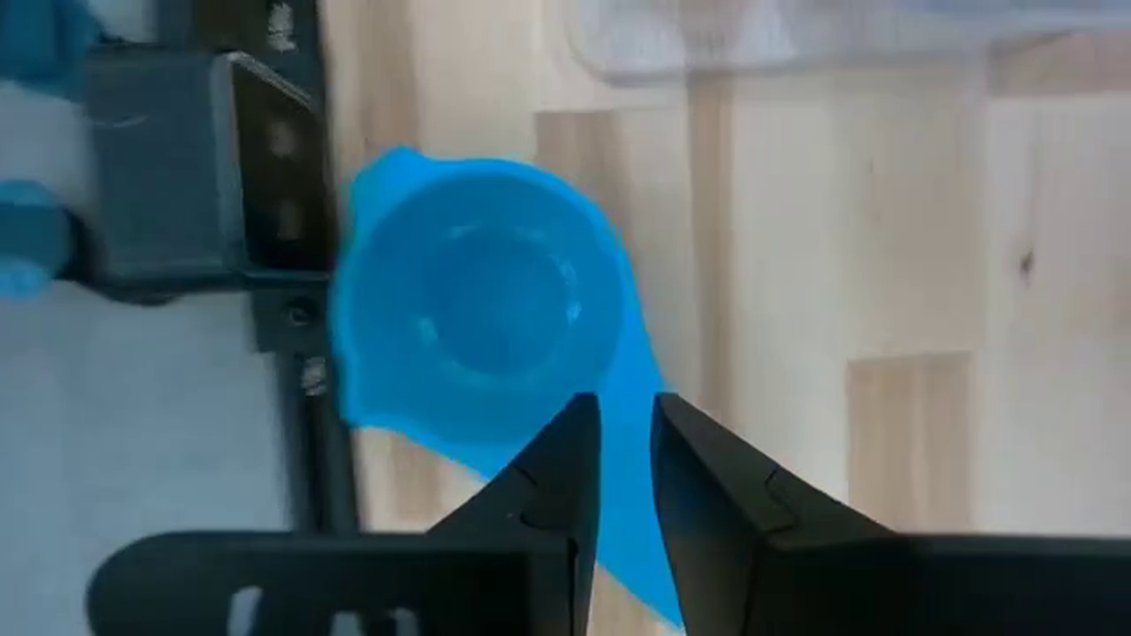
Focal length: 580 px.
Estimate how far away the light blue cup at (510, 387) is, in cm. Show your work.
Physical span ~ 8.1 cm
Edge pixels: (341, 400), (659, 377)
Span in the image = sqrt((659 - 341)**2 + (400 - 377)**2) = 319 px
Distance = focal length * physical span / span in the image = 580 * 8.1 / 319 = 14.7 cm
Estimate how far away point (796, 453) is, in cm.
16.9
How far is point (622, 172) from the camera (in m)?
0.160
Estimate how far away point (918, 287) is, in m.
0.167
